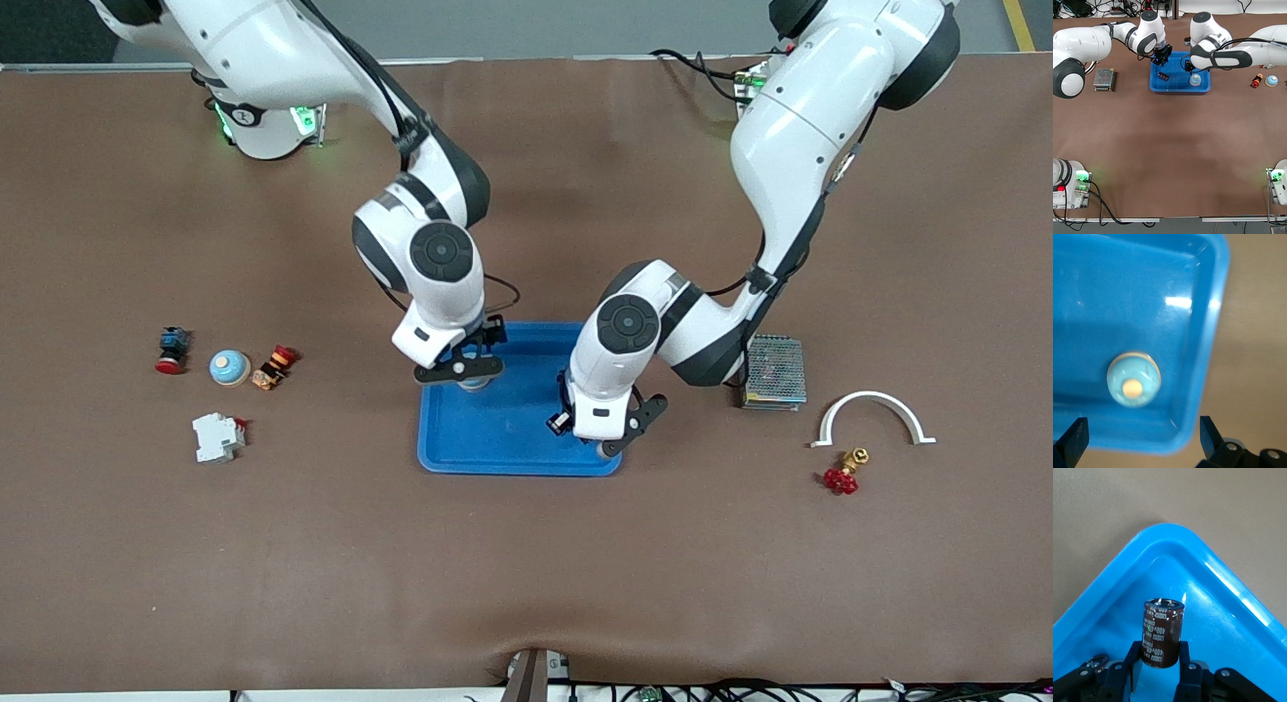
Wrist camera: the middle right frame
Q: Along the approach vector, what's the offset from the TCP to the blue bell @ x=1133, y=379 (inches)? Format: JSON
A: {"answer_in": 1.8}
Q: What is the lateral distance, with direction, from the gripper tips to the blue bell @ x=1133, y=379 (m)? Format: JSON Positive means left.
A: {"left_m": 0.014}
